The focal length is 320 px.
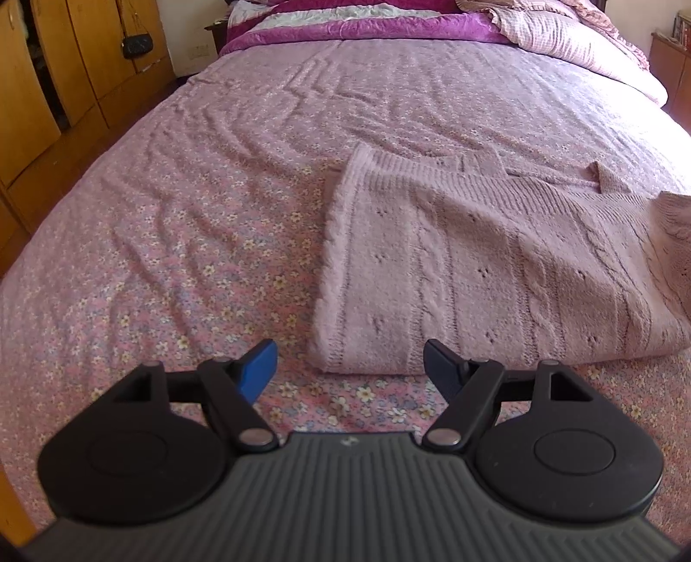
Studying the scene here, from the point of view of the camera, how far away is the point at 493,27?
0.778m

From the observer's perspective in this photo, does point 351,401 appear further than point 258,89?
No

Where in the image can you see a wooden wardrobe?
(52,87)

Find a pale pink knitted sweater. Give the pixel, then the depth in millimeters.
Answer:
(496, 263), 225 millimeters

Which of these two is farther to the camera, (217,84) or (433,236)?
(217,84)

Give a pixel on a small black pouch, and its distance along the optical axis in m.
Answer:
(137, 45), 1.380 m

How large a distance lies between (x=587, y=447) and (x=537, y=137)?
0.451 metres

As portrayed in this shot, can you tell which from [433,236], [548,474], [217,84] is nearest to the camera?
[548,474]

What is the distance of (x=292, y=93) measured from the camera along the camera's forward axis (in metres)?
0.553

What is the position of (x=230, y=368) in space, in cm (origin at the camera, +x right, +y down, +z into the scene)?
(-4.0, 3.4, 9.9)

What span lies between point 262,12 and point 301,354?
179.6 centimetres

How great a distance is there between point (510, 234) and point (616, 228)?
0.142 metres

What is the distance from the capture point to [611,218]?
0.831ft

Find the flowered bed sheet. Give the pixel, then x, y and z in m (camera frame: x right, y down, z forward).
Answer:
(172,241), at (-0.179, -0.024, 0.288)

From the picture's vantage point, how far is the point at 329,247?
0.238 meters

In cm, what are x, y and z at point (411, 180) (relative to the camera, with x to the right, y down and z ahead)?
(5.4, -7.7, 27.7)

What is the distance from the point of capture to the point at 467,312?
0.205m

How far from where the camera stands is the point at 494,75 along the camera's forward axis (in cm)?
58.9

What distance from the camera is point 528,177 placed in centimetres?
29.7

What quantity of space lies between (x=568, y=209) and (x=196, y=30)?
2.509 metres

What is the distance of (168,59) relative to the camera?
1.772 metres
